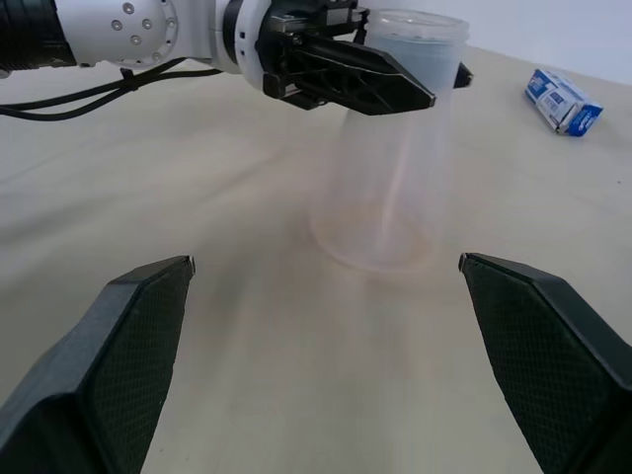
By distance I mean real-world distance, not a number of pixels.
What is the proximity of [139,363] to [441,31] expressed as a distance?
0.18 metres

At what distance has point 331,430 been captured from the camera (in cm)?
16.6

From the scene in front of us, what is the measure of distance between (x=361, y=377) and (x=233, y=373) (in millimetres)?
62

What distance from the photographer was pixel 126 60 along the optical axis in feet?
0.73

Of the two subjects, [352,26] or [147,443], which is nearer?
[147,443]

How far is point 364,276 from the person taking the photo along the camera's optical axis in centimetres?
24.1

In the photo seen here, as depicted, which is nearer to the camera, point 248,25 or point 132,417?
point 132,417

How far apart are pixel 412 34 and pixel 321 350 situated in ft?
0.52

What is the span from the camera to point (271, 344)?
0.656 ft

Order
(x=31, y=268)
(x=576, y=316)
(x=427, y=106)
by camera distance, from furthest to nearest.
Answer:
(x=31, y=268)
(x=427, y=106)
(x=576, y=316)

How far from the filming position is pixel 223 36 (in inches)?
8.52

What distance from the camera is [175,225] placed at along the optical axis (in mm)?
275

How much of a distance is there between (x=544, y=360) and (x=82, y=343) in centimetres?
7.8

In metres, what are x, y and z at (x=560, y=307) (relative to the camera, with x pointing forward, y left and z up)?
(0.067, -0.044, -0.012)

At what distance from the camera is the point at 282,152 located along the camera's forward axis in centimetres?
36.5

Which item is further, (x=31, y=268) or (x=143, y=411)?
(x=31, y=268)

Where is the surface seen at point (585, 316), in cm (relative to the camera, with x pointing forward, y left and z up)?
(6.6, -4.7, -1.3)

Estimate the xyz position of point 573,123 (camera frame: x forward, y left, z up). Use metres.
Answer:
(0.422, -0.289, 0.125)

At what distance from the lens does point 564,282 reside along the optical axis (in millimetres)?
74

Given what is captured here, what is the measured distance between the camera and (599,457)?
2.31 inches

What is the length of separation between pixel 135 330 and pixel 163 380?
0.056 ft

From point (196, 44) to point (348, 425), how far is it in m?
0.22

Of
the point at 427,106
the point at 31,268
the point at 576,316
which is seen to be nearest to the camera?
the point at 576,316
